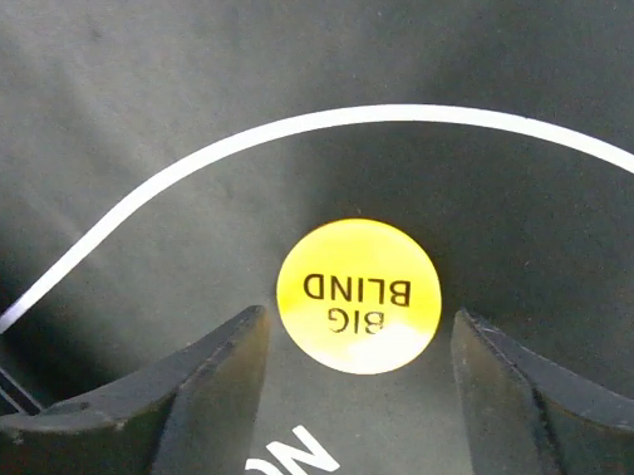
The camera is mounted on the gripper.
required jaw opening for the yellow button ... 47 millimetres
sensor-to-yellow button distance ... 144 millimetres
